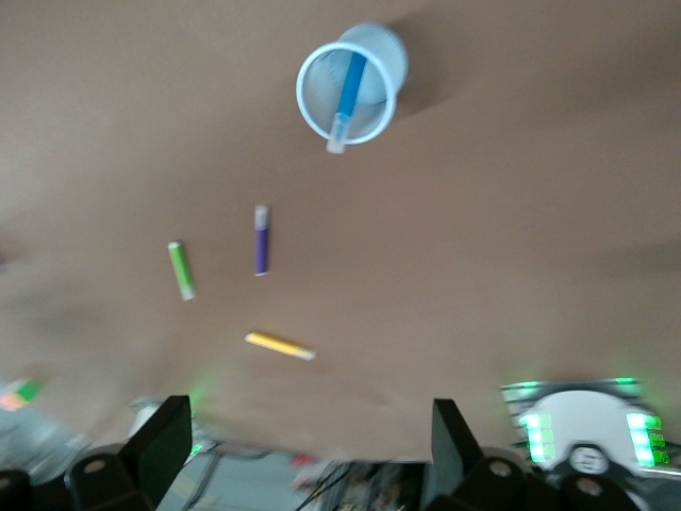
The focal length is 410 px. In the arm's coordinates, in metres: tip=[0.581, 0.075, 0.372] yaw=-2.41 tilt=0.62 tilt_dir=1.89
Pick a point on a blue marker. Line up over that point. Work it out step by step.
Blue marker: at (355, 69)
Where the gripper would land: (424, 102)
Gap right in the picture: about -0.064 m
Gap up in the picture: about 0.043 m
Picture right, in the arm's axes = (cos(yaw), sin(yaw)) = (cos(-2.41), sin(-2.41)) = (-0.744, -0.668)
Picture up, in the arm's axes = (-sin(yaw), cos(yaw)) = (0.668, -0.744)
Move = gap right * picture right + gap up * picture up = -0.064 * (-0.744, -0.668) + 0.043 * (0.668, -0.744) = (0.076, 0.011) m
Target = tip + move = (0.581, 0.075) + (0.076, 0.011) = (0.657, 0.086) m
Length of the move = sqrt(0.076^2 + 0.011^2) = 0.077 m
Lined up before the move (within 0.02 m)? 0.077 >= 0.02, so no
